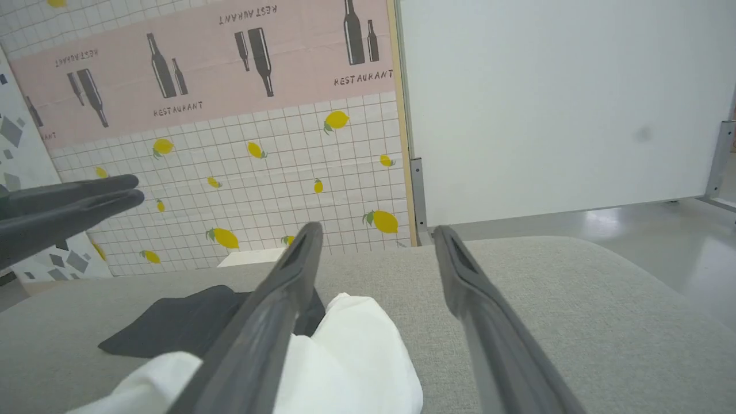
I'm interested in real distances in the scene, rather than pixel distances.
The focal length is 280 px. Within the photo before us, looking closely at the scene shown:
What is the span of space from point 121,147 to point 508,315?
1.274m

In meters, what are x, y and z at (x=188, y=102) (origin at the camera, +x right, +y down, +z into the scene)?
(-0.561, -0.325, 0.892)

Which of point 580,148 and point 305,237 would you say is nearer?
point 305,237

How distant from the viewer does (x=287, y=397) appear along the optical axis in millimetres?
196

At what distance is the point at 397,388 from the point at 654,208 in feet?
5.139

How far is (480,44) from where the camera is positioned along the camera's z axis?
3.106ft

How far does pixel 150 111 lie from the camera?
0.909 m

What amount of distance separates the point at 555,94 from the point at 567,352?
3.375 ft

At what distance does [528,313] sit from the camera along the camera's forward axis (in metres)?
0.289

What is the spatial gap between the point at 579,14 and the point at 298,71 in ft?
3.058

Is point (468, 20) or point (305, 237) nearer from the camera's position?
point (305, 237)

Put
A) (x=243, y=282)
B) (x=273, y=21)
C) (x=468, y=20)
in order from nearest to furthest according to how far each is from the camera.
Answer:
(x=243, y=282)
(x=273, y=21)
(x=468, y=20)

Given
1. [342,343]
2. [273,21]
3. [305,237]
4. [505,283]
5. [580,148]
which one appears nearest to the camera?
[305,237]

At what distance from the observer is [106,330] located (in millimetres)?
363

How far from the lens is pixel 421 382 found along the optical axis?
0.781ft

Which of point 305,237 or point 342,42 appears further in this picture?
point 342,42

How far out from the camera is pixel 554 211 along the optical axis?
113.6 cm

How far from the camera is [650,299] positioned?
0.289 metres

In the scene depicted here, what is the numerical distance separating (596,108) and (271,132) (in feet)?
3.731

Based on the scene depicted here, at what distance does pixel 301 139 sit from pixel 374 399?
0.807 meters

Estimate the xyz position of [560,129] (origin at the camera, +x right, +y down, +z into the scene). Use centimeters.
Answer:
(71.5, -27.7, 102.0)

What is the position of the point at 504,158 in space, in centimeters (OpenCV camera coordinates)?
(52.9, -17.6, 107.4)

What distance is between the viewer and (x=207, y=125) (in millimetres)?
914
